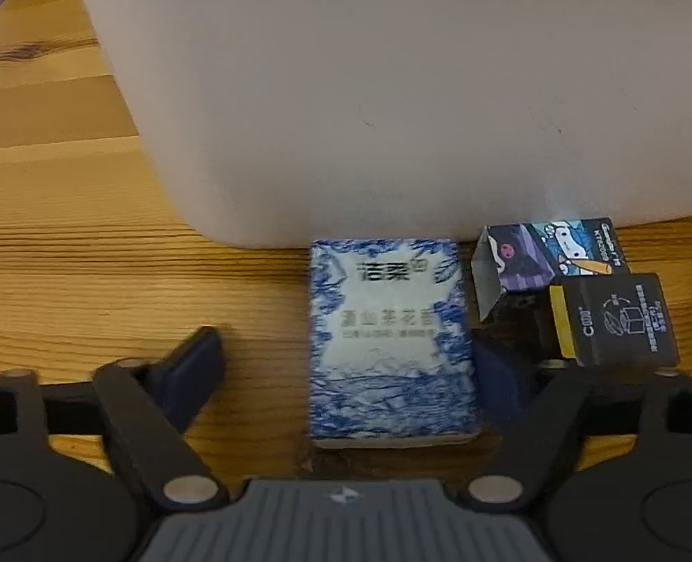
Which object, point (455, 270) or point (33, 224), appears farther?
point (33, 224)

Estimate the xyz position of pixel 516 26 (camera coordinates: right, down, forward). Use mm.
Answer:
(34, -50, 90)

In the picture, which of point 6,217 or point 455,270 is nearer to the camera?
point 455,270

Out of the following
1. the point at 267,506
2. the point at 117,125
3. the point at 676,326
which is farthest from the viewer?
the point at 117,125

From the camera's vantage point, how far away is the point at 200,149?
12.5 centimetres

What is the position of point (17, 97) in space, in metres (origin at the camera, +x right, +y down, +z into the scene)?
(-0.179, -0.093, 0.227)

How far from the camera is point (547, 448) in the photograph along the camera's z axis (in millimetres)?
73

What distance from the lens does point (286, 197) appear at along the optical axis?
0.144 metres

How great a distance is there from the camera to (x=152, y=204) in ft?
0.636

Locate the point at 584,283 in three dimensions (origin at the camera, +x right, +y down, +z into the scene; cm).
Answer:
(7.1, 0.2, 14.4)

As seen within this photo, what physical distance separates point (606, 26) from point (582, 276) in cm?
7.8

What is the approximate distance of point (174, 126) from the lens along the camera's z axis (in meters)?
0.119

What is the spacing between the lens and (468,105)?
11.2 cm

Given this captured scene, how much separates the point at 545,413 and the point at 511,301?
7.7cm

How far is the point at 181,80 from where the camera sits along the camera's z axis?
103 millimetres

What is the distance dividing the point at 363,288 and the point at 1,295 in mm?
141

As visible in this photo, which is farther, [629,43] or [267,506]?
[629,43]

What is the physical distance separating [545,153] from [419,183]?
0.036 m

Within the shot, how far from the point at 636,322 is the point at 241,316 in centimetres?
12.5

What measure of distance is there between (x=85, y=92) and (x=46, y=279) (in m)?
0.109

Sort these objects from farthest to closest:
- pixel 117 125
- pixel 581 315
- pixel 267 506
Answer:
pixel 117 125 > pixel 581 315 > pixel 267 506

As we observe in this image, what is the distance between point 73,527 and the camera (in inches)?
2.07

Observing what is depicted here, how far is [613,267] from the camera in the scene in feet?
0.510
